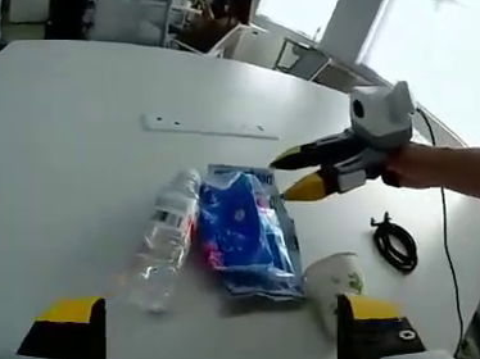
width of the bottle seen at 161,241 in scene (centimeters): 4.3
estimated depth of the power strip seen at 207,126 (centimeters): 53.3
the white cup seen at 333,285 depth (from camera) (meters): 0.255
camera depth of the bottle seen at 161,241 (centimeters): 23.3
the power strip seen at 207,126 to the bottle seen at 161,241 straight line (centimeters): 34.2
